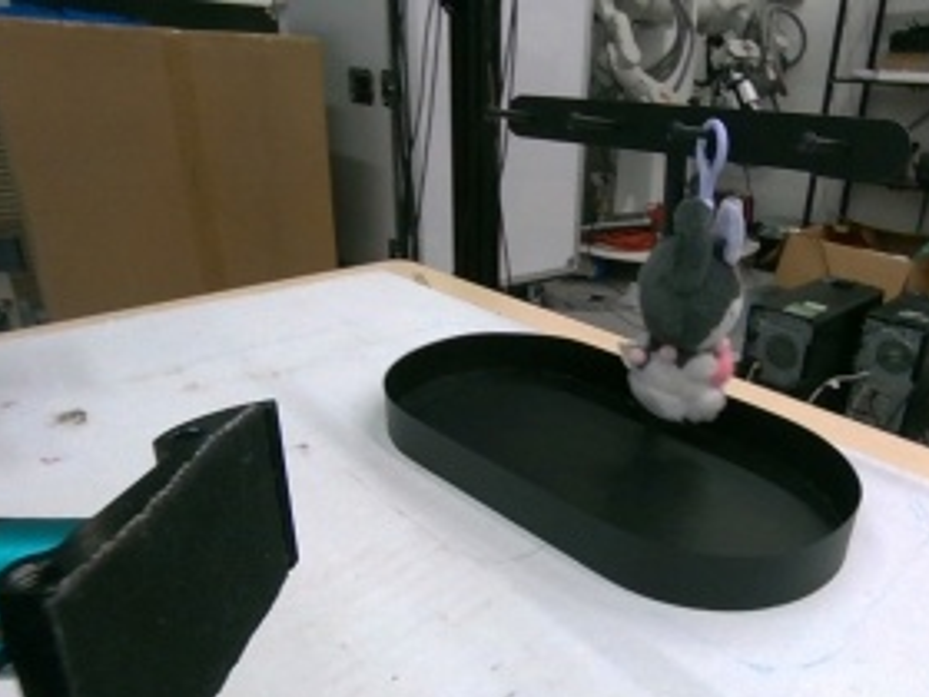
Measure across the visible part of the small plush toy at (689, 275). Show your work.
Physical size: about 15.4 cm
Endpoints: (667, 419), (714, 121)
Size in pixels = sqrt((714 - 667)^2 + (419 - 121)^2) = 302 px
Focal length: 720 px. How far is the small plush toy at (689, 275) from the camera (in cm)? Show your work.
Depth = focal length * physical size / size in pixels = 720 * 15.4 / 302 = 36.7 cm
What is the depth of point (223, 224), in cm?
194.0
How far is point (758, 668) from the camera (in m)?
0.284
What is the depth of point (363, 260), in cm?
245.9
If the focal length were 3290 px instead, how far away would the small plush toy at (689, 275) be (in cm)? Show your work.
Depth = focal length * physical size / size in pixels = 3290 * 15.4 / 302 = 167.8 cm
